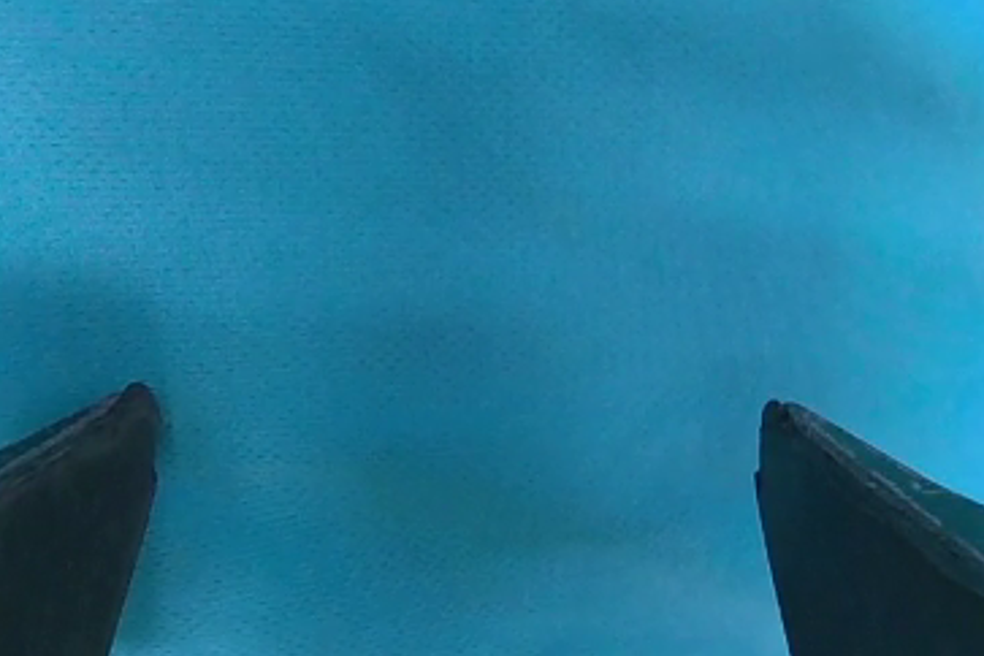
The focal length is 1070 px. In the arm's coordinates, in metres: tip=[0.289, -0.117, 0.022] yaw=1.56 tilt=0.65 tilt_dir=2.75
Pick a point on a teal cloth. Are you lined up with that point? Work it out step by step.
Teal cloth: pixel (481, 63)
Spot straight below the gripper: (429, 385)
Error right in the picture ≈ 0.006 m
Error up in the picture ≈ 0.048 m
Picture right, in the arm's axes = (cos(yaw), sin(yaw)) = (cos(1.56), sin(1.56)) = (0.011, 1.000)
Picture up, in the arm's axes = (-sin(yaw), cos(yaw)) = (-1.000, 0.011)
Move = error right * picture right + error up * picture up = 0.006 * (0.011, 1.000) + 0.048 * (-1.000, 0.011) = (-0.048, 0.007) m
Target = tip + move = (0.289, -0.117) + (-0.048, 0.007) = (0.241, -0.110) m
Length of the move = sqrt((-0.048)^2 + 0.007^2) = 0.049 m
Lined up (within 0.02 m)? 0.049 >= 0.02, so no
